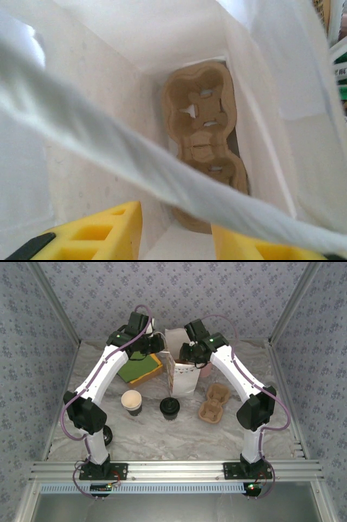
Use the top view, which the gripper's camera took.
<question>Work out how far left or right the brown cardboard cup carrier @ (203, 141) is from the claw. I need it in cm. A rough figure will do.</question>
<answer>Something like 4 cm to the right.</answer>
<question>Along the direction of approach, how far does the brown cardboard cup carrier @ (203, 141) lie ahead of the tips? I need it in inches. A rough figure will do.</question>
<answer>7 in.</answer>
